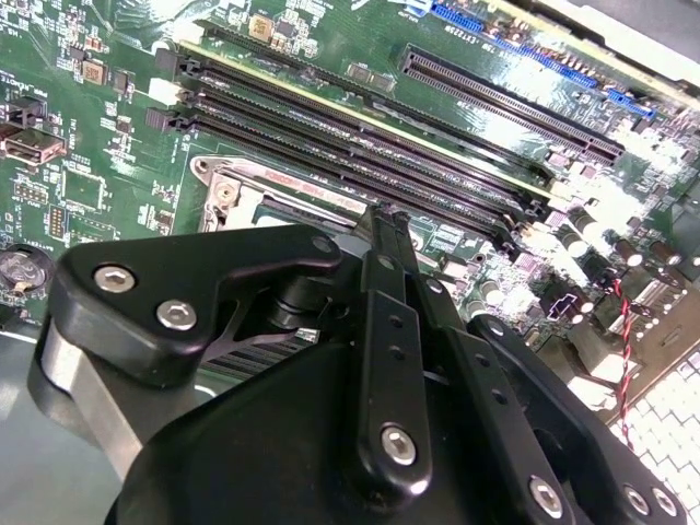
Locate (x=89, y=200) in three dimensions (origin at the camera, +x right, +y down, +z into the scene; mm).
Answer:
(-111, -25, 184)

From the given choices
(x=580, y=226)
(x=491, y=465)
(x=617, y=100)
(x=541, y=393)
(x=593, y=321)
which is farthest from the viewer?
(x=593, y=321)

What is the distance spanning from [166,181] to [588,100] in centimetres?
16.8

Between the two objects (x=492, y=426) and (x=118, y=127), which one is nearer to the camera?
(x=492, y=426)

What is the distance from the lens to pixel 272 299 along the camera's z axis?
0.108m

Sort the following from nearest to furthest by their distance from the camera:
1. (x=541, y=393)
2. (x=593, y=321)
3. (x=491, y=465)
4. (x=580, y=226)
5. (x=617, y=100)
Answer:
1. (x=491, y=465)
2. (x=541, y=393)
3. (x=617, y=100)
4. (x=580, y=226)
5. (x=593, y=321)

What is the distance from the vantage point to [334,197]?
179 mm

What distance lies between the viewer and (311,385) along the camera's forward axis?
75mm

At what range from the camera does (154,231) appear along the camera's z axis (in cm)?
19.1

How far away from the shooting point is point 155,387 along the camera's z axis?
0.071 meters

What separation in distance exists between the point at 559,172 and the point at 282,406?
15.4cm

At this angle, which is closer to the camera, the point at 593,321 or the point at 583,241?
the point at 583,241

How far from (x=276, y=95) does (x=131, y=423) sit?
0.409 feet

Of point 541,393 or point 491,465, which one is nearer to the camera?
point 491,465

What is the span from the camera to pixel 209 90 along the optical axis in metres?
0.155

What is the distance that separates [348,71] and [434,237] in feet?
0.256

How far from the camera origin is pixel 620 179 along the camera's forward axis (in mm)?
176

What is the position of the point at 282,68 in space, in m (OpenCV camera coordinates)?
(-0.022, -0.063, 0.142)

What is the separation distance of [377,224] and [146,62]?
0.102m

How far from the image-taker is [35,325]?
0.732 feet

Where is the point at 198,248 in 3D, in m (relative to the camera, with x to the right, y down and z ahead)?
(-0.031, -0.002, 0.089)

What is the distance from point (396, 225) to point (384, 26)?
0.224 ft

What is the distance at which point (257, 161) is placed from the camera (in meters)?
0.172
